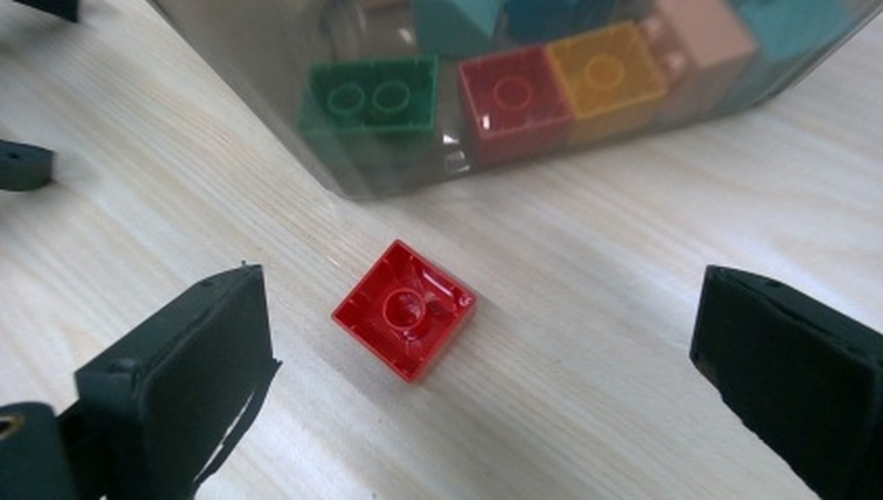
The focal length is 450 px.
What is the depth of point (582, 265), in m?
0.16
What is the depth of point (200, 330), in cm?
6.7
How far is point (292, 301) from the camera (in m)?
0.16
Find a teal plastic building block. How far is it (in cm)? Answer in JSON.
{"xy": [455, 23], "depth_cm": 9.9}
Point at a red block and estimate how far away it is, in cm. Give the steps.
Location: (407, 307)
Opposite edges: (371, 351), (439, 270)
Apparent size = √((439 - 371)² + (351 - 270)²) = 106 px
True size ≈ 3.1 cm
Distance = focal length × true size / apparent size = 450 × 3.1 / 106 = 13.2 cm
